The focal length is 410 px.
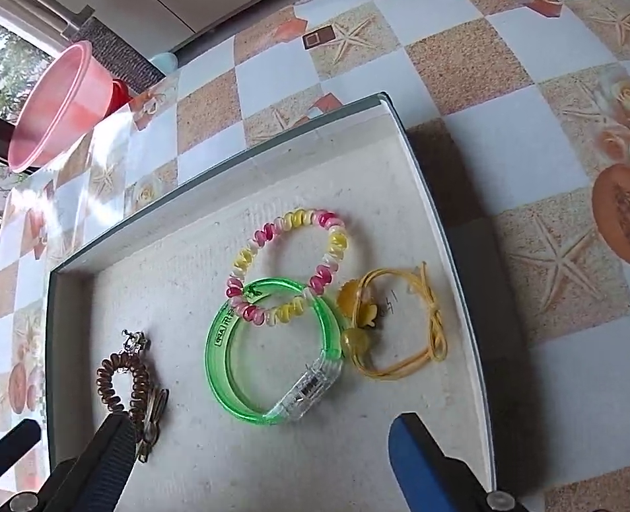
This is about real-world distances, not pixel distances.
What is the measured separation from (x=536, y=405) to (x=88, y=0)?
58.62 inches

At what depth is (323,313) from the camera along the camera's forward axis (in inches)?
7.49

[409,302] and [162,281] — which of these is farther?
[162,281]

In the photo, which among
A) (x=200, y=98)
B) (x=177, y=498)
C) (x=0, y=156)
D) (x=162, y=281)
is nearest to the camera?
(x=177, y=498)

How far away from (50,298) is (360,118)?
0.27m

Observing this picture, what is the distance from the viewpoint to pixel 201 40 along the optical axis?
1.31 m

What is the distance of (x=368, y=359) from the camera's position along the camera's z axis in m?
0.19

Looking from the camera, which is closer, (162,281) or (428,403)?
(428,403)

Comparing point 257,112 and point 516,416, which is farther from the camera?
point 257,112

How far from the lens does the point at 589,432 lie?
0.14 meters

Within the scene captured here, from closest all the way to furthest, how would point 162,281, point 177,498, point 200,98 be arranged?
point 177,498 → point 162,281 → point 200,98

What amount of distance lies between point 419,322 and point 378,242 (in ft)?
0.15

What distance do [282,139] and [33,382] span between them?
321mm

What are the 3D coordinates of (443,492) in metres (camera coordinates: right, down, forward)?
(0.030, 0.050, 0.075)

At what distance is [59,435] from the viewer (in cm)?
23.9

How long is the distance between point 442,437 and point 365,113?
0.17 m

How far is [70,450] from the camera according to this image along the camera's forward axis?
242mm

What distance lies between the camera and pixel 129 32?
117.4 cm

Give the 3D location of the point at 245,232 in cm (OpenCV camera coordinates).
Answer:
(-4.3, -1.5, 24.8)

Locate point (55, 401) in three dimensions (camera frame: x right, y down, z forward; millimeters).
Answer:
(-198, 107, 250)

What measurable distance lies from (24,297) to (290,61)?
13.97 inches

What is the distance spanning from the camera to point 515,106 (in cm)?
19.9

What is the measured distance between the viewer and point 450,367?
0.568ft
